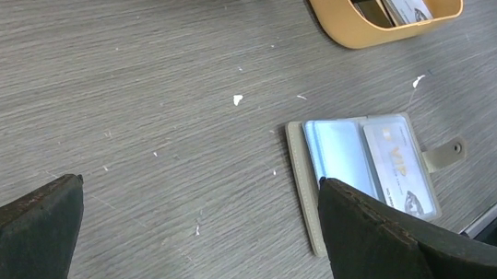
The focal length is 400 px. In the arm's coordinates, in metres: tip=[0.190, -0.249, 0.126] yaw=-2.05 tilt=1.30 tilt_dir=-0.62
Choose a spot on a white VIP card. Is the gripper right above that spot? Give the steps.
White VIP card: at (392, 147)
Spot straight below the gripper: (120, 232)
Offset right in the picture: about 0.233 m
Offset up in the picture: about 0.091 m
Picture right, in the arm's axes = (cos(yaw), sin(yaw)) = (cos(-2.05), sin(-2.05)) = (-0.461, -0.887)
Picture up, in the arm's axes = (-sin(yaw), cos(yaw)) = (0.887, -0.461)
Move = offset right * picture right + offset up * picture up = 0.233 * (-0.461, -0.887) + 0.091 * (0.887, -0.461) = (-0.027, -0.249) m
New position = tip + move = (0.190, -0.249) + (-0.027, -0.249) = (0.163, -0.498) m
Length of the move = sqrt((-0.027)^2 + (-0.249)^2) = 0.250 m
Lined up (within 0.02 m)? 0.250 >= 0.02, so no
